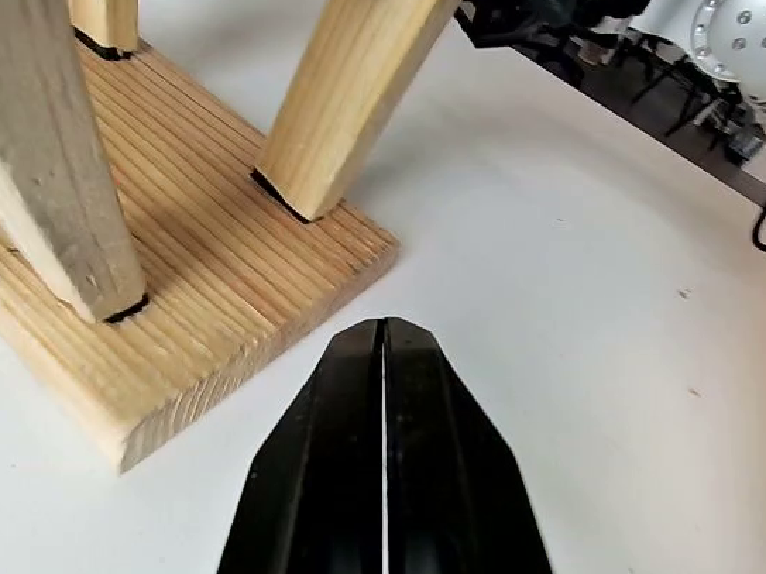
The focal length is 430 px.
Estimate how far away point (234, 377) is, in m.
0.165
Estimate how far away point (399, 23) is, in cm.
14.8
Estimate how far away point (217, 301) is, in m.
0.168
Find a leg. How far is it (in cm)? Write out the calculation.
Position in the image: (374, 35)
Edge pixels: (318, 27), (409, 82)
Apparent size = sqrt((409 - 318)**2 + (82 - 27)**2) = 106 px
True size ~ 4.1 cm
Depth = focal length * true size / apparent size = 430 * 4.1 / 106 = 16.6 cm
